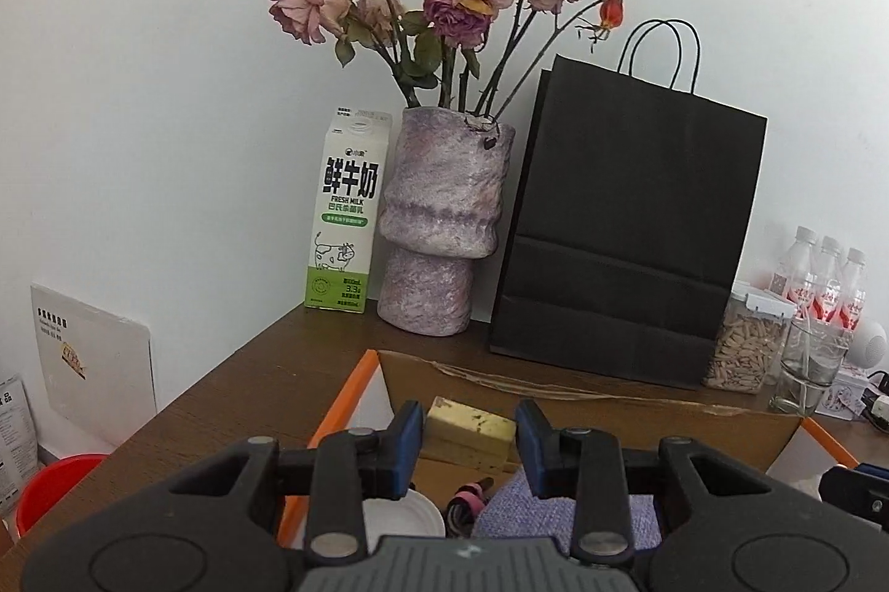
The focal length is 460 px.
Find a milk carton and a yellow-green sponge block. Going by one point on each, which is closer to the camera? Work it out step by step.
Milk carton: pixel (345, 218), depth ≈ 49.1 cm
Yellow-green sponge block: pixel (470, 430), depth ≈ 14.4 cm
Depths: 14.4 < 49.1
Closer to the camera: yellow-green sponge block
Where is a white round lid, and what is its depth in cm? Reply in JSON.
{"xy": [407, 516], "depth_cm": 17.6}
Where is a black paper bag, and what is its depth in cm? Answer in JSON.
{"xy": [628, 230], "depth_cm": 45.7}
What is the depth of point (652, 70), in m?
0.496
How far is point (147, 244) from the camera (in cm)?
61.9
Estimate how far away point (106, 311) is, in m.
0.660
